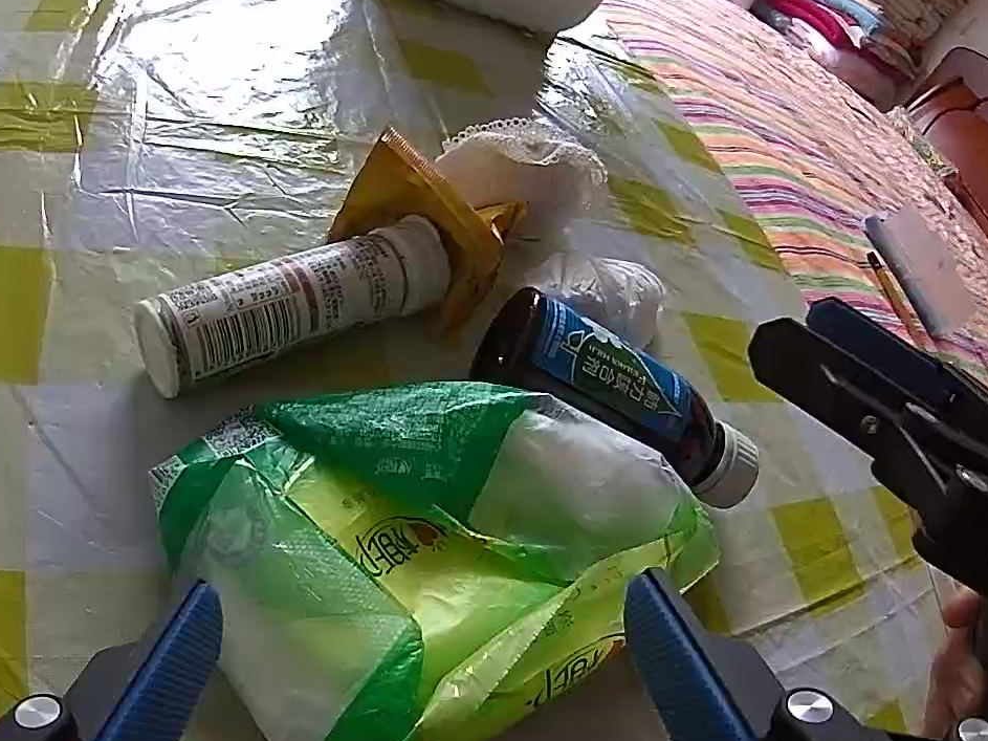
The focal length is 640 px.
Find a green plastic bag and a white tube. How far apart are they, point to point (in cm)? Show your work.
Green plastic bag: at (420, 561), depth ≈ 15.7 cm
White tube: at (204, 329), depth ≈ 16.7 cm
Gap across the image ≈ 8.3 cm
Depth gap = 16.7 - 15.7 = 1.0 cm
Total distance = sqrt(gap across the image^2 + depth gap^2) = sqrt(8.3^2 + 1.0^2) = 8.4 cm
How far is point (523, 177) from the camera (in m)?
0.242
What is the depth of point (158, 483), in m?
0.150
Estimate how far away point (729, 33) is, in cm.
92.3
